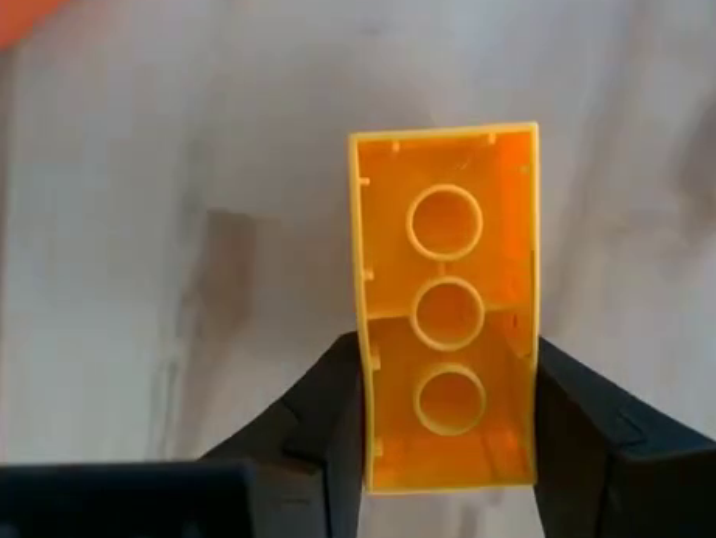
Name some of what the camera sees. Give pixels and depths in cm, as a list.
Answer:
- yellow block (446, 285): 8.8 cm

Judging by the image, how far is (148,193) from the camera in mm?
117

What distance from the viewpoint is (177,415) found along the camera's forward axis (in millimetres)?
130

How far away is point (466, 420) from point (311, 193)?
0.197ft

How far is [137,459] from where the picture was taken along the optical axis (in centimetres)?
13.2

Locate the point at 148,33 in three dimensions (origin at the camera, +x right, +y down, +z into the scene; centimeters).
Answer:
(-4.5, -5.0, 11.0)

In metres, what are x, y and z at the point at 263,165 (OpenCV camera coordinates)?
(-0.021, -0.023, 0.115)

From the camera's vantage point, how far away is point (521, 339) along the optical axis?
0.09 meters

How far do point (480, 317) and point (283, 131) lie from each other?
0.06 meters

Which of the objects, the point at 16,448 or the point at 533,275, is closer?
the point at 533,275

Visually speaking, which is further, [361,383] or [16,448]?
[16,448]

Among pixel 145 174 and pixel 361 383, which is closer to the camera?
pixel 361 383

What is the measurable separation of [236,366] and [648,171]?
0.11 meters

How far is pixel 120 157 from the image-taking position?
0.12 metres

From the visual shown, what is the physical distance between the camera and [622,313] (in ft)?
0.40

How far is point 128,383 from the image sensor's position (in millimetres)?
128

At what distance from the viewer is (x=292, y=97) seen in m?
0.11

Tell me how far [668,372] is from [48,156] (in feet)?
0.52
